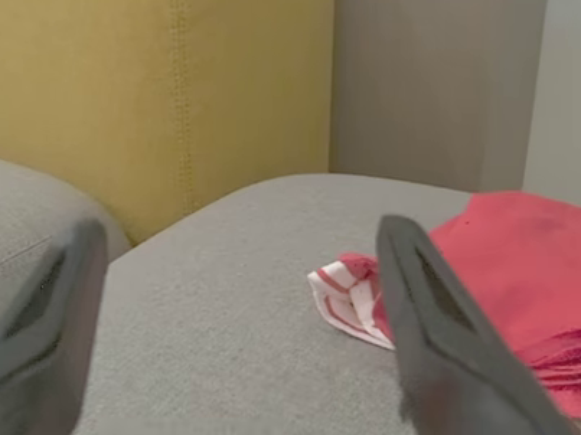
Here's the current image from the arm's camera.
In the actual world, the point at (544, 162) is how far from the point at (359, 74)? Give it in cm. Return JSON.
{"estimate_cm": 37.5}
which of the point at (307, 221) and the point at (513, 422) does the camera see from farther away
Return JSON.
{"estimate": "point at (307, 221)"}
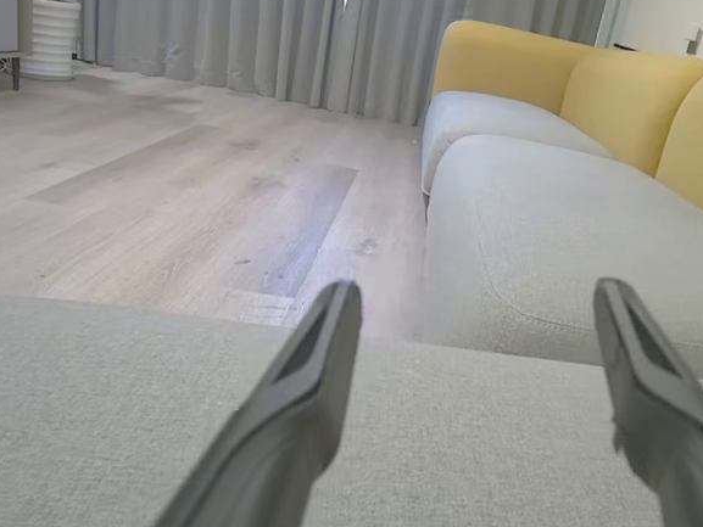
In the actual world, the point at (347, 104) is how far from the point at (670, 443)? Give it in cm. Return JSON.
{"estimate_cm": 367.9}
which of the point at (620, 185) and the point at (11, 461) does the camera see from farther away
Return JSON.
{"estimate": "point at (620, 185)"}
